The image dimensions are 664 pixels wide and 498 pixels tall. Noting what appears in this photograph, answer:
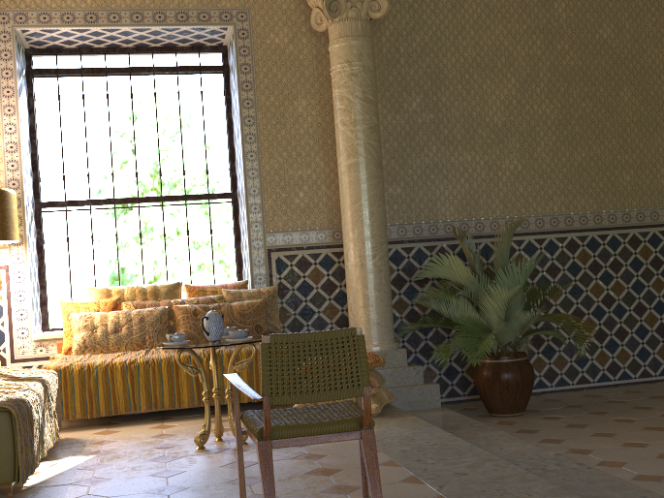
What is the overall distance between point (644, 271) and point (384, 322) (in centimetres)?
435

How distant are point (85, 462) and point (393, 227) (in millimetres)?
5628

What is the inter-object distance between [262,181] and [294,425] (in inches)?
263

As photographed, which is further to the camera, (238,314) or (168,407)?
(238,314)

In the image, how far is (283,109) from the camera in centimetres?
1163

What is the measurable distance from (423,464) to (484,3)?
306 inches

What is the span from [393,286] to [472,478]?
5.77m

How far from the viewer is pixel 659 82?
12828mm

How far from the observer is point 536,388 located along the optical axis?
1221cm

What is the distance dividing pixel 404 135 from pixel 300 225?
195 centimetres

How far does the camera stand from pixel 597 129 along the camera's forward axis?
12581 mm

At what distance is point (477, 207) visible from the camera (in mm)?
12150

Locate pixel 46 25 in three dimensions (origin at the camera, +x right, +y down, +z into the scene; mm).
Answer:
(-3686, -2879, 11042)

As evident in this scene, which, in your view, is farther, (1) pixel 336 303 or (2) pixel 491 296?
(1) pixel 336 303

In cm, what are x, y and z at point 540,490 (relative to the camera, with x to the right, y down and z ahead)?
(139, 161, 573)

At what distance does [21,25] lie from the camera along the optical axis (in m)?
11.0

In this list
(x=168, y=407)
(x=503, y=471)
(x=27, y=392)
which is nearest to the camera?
(x=503, y=471)

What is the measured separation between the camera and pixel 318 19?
11405 mm

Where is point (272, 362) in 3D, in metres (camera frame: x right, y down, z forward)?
(-0.35, 0.67, 5.01)

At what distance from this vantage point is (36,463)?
703 centimetres

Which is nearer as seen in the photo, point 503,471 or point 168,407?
point 503,471

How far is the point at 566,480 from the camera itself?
6664 mm

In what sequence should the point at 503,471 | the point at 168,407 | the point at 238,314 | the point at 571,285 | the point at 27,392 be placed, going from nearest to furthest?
1. the point at 503,471
2. the point at 27,392
3. the point at 168,407
4. the point at 238,314
5. the point at 571,285
